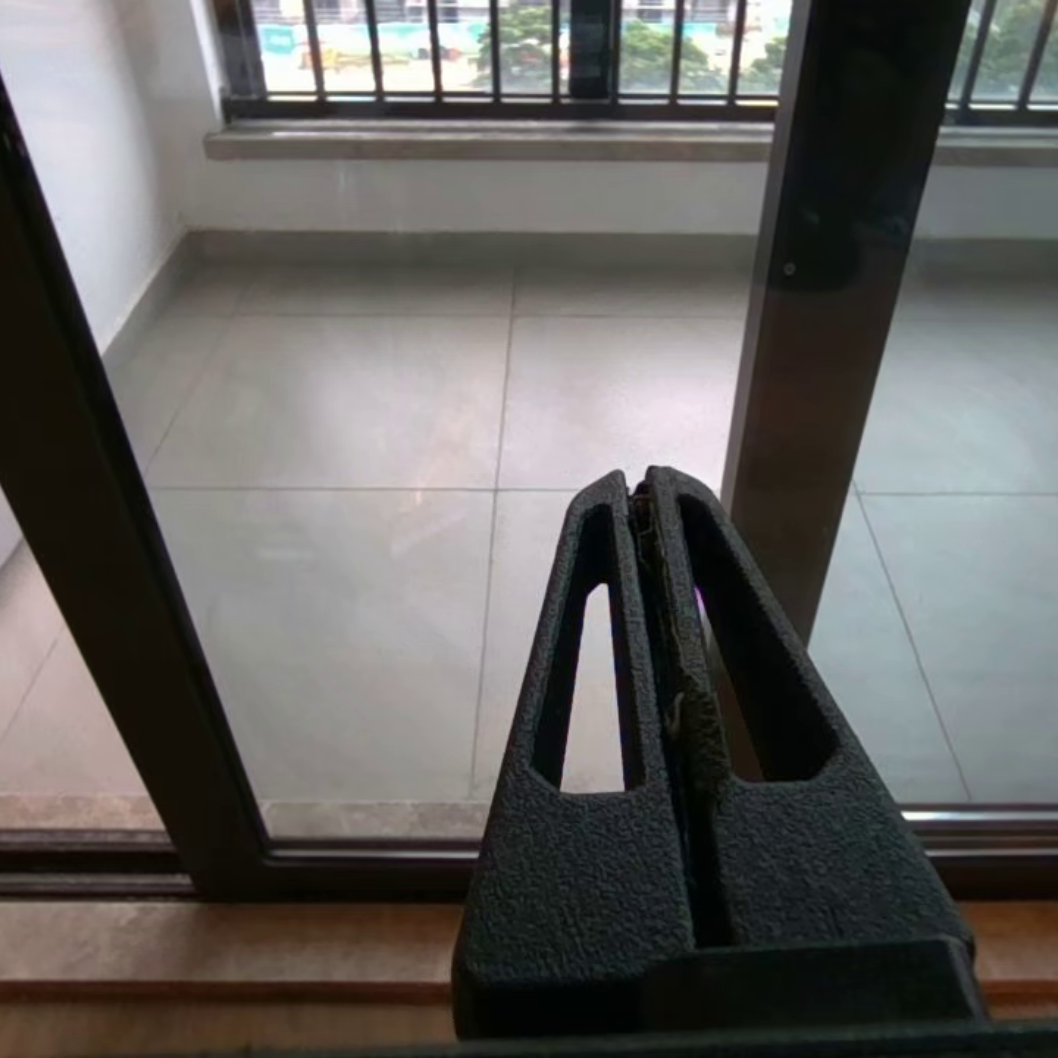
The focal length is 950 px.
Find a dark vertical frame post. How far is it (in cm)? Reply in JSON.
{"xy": [870, 49], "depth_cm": 43.3}
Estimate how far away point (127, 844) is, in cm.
96.3
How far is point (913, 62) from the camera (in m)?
0.436
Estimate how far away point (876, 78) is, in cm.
44.2
